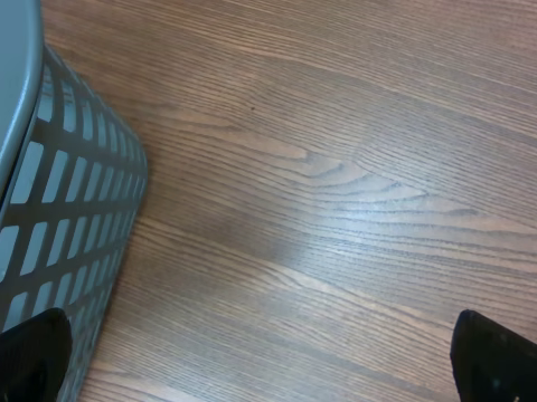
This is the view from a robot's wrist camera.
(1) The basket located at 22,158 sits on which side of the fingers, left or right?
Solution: left
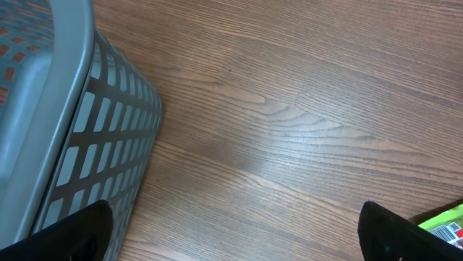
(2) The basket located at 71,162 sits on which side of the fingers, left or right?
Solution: left
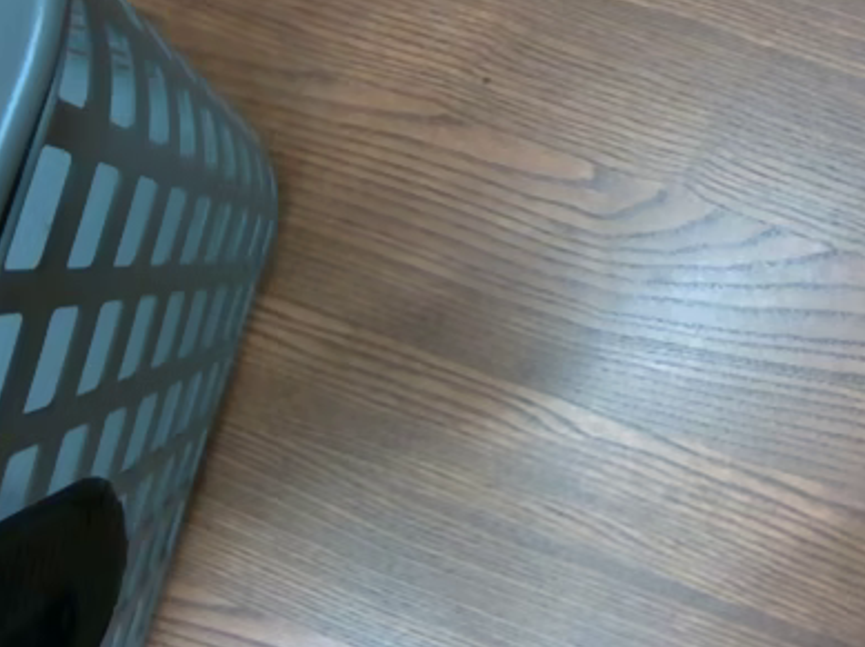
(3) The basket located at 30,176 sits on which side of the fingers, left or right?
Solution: left
